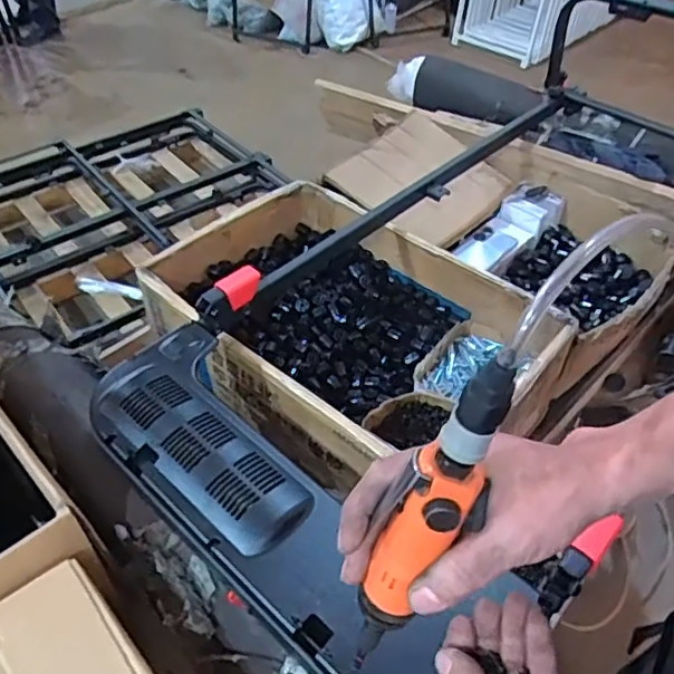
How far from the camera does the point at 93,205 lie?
251.5 cm

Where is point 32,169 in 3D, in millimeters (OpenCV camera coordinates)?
(-1164, -643, 2500)

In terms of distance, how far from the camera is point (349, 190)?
46.82 inches

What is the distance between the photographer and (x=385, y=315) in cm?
101.9

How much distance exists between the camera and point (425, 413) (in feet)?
2.90

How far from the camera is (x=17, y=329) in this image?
2.746 feet

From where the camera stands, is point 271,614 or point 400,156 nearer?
point 271,614

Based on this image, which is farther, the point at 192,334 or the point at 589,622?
the point at 589,622

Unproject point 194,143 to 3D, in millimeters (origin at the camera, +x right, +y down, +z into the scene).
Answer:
(-611, -832, 2805)

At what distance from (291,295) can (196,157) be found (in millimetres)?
1990

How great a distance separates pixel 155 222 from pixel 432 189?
61.23 inches

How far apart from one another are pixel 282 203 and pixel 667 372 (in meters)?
0.70

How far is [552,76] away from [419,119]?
0.30m

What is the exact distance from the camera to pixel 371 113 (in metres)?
1.40

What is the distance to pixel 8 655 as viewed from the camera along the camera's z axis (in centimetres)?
49.1

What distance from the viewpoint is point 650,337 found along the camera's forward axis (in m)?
1.08

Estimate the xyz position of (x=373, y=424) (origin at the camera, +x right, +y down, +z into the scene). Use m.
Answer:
(0.048, 0.116, 0.867)

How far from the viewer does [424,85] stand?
1.56 m

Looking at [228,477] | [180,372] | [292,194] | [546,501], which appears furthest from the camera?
[292,194]

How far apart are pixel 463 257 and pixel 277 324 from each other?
0.36 meters

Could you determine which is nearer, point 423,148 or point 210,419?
point 210,419

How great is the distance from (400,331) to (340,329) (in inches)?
3.61

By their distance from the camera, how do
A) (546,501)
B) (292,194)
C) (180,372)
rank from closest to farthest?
(546,501), (180,372), (292,194)
